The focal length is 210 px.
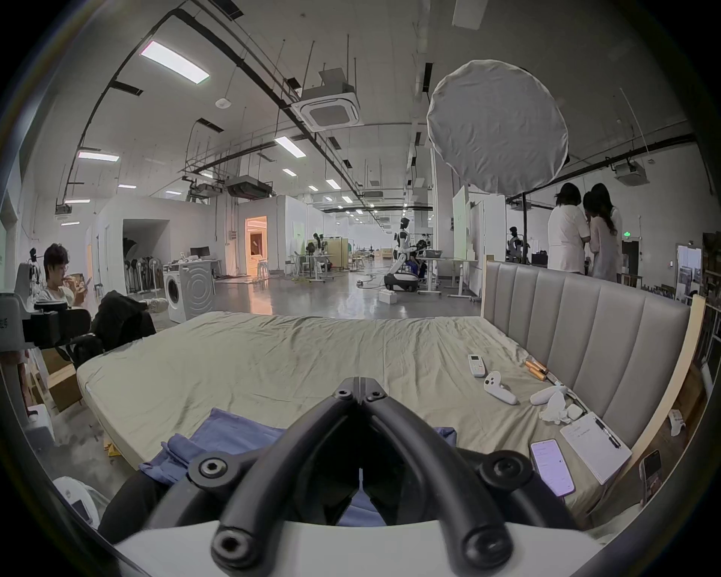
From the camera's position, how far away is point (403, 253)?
426.4cm

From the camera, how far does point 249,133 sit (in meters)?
5.152

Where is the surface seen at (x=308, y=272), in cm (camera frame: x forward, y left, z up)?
(698.3, 176.2, 53.9)

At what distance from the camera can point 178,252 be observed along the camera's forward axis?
17.561ft

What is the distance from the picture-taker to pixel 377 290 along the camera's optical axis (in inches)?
182.07

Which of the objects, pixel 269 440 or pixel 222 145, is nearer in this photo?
pixel 269 440

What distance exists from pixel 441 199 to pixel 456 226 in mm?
1794

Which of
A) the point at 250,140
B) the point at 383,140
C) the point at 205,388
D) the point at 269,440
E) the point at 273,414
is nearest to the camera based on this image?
the point at 269,440

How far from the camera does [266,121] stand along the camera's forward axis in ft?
15.376

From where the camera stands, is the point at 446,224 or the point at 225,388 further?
the point at 446,224

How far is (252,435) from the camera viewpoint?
373 mm

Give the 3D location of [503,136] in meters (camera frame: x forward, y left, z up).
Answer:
(0.777, -0.761, 0.814)

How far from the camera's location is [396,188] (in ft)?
25.096

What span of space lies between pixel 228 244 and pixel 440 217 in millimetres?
7332

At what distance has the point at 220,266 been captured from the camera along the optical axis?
683.7 cm

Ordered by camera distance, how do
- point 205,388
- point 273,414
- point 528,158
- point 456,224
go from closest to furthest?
point 273,414, point 205,388, point 528,158, point 456,224

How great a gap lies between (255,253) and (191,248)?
98.02 inches

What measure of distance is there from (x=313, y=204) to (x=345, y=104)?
5.775m

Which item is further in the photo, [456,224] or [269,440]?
[456,224]

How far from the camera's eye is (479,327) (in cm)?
101.4

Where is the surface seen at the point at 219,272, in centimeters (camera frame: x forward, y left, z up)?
(684.8, 526.7, 60.2)

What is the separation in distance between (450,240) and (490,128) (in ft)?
16.790

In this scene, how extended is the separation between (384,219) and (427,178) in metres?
2.204
